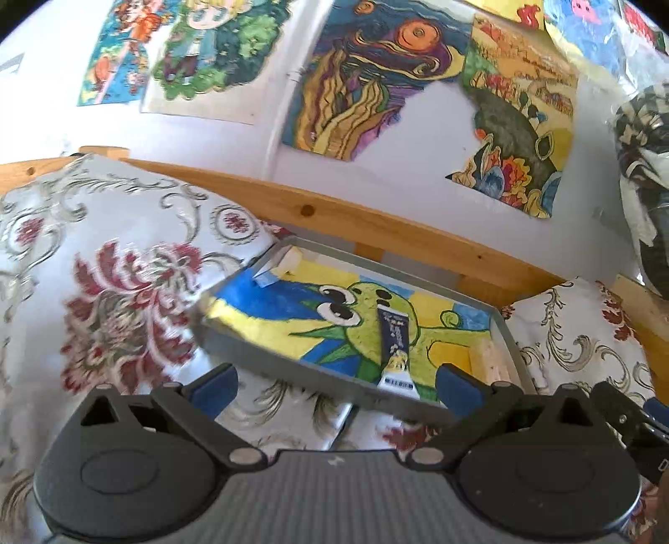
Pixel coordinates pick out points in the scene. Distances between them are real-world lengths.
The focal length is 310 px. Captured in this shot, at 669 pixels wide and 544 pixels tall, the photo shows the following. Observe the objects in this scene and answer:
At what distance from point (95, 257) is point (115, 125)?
1.500 ft

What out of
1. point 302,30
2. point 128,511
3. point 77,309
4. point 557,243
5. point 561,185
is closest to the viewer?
point 128,511

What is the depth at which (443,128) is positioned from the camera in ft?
1.539

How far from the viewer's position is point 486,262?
477mm

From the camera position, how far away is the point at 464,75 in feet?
1.396

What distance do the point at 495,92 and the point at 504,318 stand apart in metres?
0.410

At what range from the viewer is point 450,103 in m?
0.450

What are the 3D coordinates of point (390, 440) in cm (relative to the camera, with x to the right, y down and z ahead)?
(4.7, 13.4, 25.1)

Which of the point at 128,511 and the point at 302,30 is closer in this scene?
the point at 128,511

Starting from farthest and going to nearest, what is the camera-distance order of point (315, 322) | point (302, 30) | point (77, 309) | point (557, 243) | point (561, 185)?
point (557, 243) > point (561, 185) > point (302, 30) > point (315, 322) > point (77, 309)

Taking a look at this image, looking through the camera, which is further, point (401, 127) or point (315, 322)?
point (401, 127)

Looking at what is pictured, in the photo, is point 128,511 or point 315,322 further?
point 315,322

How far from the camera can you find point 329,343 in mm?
340

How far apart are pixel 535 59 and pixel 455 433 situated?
0.701m

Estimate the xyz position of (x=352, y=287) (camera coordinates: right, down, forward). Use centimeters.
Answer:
(2.2, -0.4, 45.8)

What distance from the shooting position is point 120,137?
0.479 m

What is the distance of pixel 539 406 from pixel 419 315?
370mm

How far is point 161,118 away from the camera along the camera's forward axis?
0.468m

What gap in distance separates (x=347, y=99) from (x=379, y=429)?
0.494 m

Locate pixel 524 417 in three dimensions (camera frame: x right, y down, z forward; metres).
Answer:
(0.056, 0.038, 0.076)

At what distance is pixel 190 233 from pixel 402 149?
37.0 cm

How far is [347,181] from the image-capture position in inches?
20.13

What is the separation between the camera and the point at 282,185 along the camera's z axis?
0.461 metres
